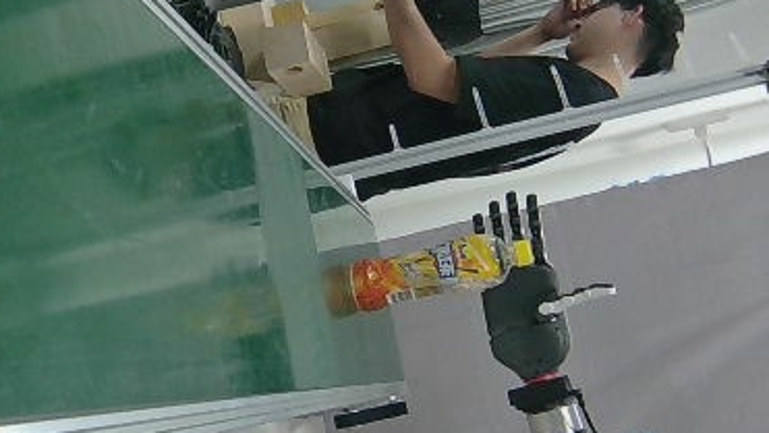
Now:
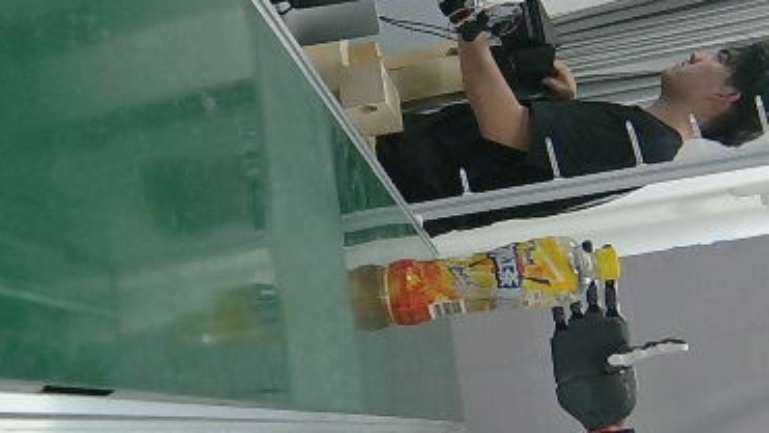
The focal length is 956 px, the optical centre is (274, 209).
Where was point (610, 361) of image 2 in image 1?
[541, 310]
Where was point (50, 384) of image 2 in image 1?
out of view
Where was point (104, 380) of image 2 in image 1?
out of view
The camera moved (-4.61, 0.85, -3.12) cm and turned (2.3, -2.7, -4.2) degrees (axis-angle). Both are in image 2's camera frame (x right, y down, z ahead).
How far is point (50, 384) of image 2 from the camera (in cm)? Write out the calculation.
Same point in image 1: out of view, so can't triangulate
Depth ≈ 27.1 cm
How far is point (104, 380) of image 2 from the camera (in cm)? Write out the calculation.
Same point in image 1: out of view, so can't triangulate
Depth ≈ 30.3 cm
